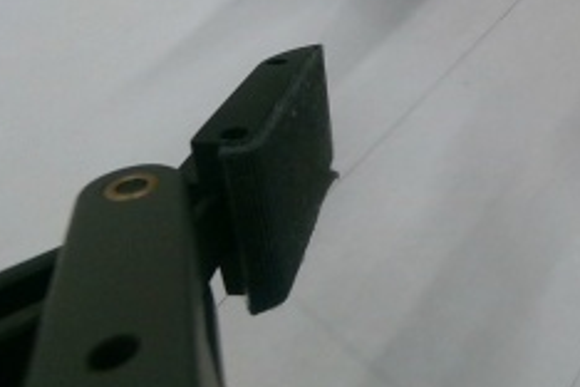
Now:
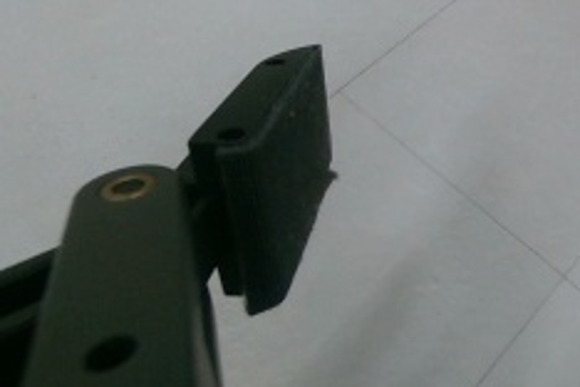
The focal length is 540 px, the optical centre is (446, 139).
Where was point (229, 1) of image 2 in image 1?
[141, 160]
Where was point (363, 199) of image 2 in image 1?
out of view
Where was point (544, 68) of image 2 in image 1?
[484, 212]
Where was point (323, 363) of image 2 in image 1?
out of view
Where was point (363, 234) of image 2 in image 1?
out of view
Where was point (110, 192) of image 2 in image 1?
on the gripper
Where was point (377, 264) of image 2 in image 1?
out of view
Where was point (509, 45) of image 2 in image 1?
[445, 187]
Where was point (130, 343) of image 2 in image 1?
on the gripper
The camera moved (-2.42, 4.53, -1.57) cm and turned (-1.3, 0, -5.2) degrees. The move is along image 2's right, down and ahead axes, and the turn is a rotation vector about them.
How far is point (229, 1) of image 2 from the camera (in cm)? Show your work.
In image 1: (141, 160)
Lens distortion: small
With the camera's turn undone = (141, 160) rotated by (1.3, 0, 5.2) degrees = (141, 120)
Disparity in y = 120 - 1 = 119 px
Pixels from centre = 120 - 139 = -19 px
Depth = (focal length * move down - pixels from centre * move ahead) / disparity = (540 * 4.53 - (-19) * (-1.57)) / 119 = (2446.2 - 29.83) / 119 = 2416.37 / 119 = 20.3 cm
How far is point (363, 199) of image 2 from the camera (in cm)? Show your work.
In image 1: out of view, so can't triangulate
Depth ~ 16.0 cm
